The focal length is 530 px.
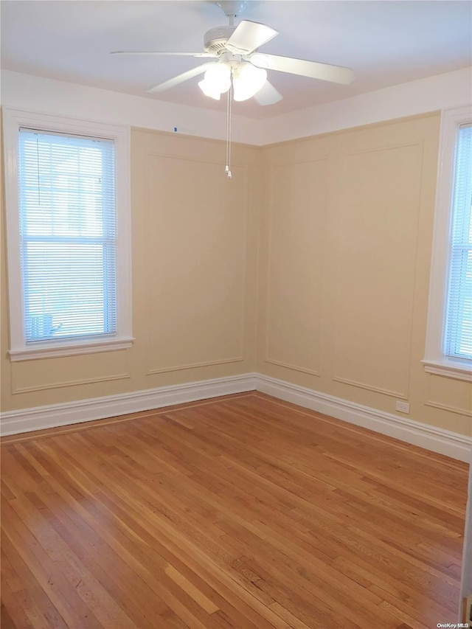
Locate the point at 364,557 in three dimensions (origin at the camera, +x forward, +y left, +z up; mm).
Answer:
(2641, -641, -1209)

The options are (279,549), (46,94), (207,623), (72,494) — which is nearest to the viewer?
(207,623)

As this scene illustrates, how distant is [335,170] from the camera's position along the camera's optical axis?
15.3 ft

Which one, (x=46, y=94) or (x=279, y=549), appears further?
(x=46, y=94)

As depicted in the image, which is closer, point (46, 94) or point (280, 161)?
point (46, 94)

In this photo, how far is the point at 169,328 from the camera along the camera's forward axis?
5.01 m

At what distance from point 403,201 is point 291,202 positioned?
4.13 feet

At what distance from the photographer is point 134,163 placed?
15.1 ft

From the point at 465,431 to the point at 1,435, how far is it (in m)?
3.50

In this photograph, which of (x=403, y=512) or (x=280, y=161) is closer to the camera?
(x=403, y=512)

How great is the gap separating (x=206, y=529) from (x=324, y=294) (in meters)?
2.58

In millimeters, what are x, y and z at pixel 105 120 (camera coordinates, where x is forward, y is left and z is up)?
(4383, 1083, 1604)

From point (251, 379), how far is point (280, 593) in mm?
3338

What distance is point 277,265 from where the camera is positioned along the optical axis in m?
5.34

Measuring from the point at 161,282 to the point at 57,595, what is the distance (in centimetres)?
300

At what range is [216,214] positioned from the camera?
518 centimetres

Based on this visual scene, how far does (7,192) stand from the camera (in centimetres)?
400

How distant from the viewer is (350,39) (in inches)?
122

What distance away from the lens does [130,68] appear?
3.74m

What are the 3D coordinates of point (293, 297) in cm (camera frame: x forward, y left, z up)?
(519, -56, 17)

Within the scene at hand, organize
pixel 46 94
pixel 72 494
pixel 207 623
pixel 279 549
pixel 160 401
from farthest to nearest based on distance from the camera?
pixel 160 401 > pixel 46 94 > pixel 72 494 > pixel 279 549 > pixel 207 623

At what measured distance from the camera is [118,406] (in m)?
4.73

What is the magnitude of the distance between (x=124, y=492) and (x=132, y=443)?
0.82 metres
